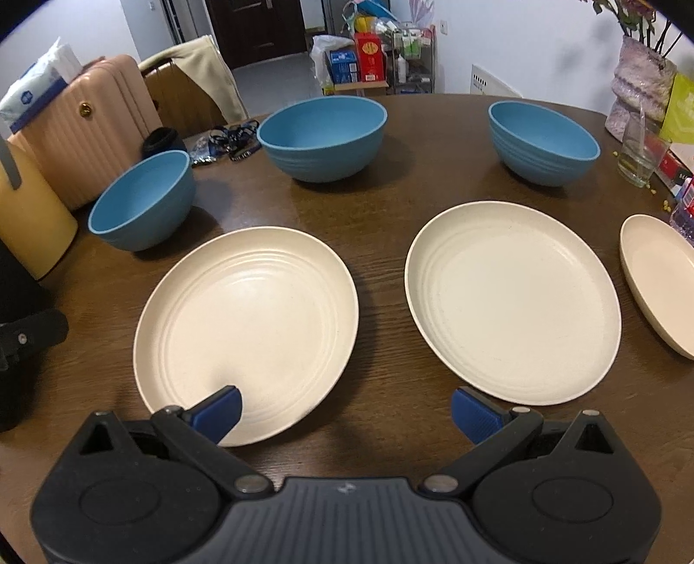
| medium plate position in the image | (x=512, y=300) |
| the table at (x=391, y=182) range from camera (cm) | 34.9 |
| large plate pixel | (x=247, y=330) |
